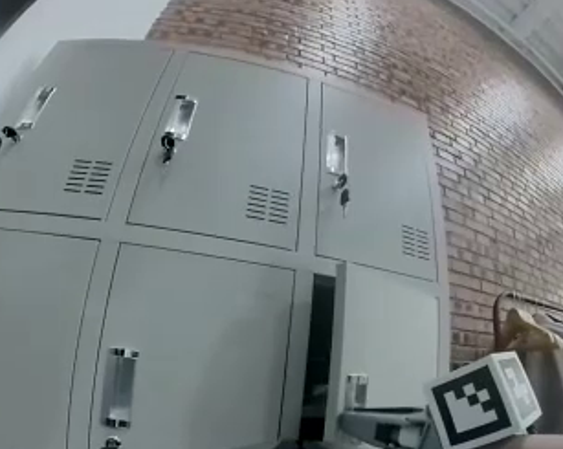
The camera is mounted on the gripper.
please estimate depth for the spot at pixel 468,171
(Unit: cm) ~125.4 centimetres
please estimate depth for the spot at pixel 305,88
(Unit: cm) ~61.8 centimetres
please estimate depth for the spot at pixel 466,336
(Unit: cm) ~89.6 centimetres
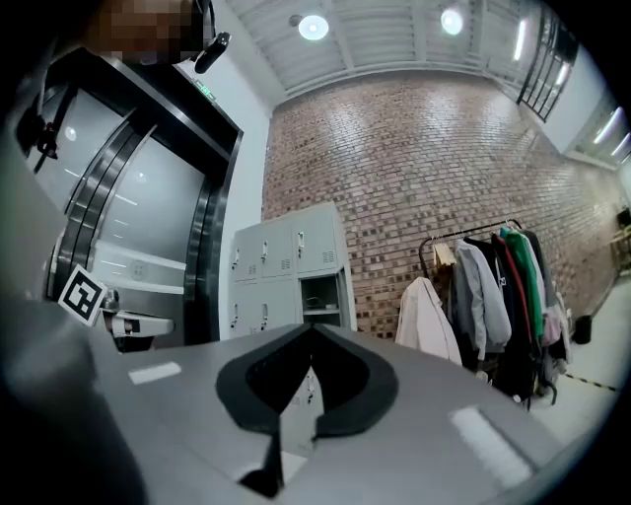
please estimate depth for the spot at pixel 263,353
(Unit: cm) ~5.7 centimetres
